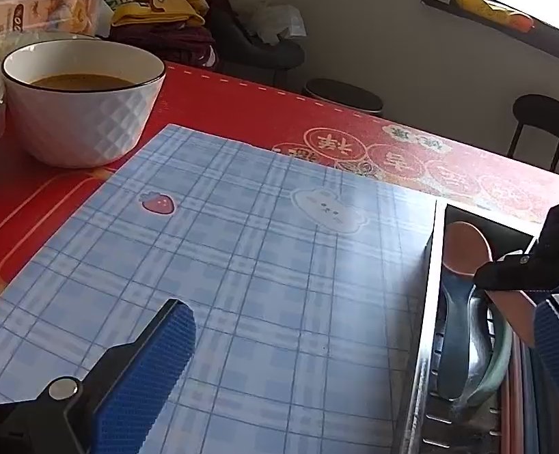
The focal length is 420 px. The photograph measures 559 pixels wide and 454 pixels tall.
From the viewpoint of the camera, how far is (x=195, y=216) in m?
0.300

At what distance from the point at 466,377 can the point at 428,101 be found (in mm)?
1176

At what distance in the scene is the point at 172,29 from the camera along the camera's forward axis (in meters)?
0.695

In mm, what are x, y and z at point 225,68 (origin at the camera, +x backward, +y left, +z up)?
(-1004, 147, 391)

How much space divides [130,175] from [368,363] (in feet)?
0.750

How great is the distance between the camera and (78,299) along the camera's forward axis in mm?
214

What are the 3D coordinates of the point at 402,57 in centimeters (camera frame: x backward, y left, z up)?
(-116.1, -36.3, 51.3)

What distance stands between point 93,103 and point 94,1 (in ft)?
1.485

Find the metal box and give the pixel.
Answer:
(419,341)

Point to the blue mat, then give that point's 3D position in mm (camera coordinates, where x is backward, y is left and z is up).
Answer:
(228,272), at (-261, 32, -29)

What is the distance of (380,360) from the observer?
22.3cm

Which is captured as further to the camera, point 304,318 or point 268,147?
point 268,147

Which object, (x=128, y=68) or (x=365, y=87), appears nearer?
(x=128, y=68)

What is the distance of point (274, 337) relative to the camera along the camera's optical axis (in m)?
0.226

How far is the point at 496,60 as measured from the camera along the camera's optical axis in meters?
1.109

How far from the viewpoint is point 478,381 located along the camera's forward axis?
20.3 cm

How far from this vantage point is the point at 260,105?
512 millimetres

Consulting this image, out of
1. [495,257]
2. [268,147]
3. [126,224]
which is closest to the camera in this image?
[126,224]

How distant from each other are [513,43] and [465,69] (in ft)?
0.611
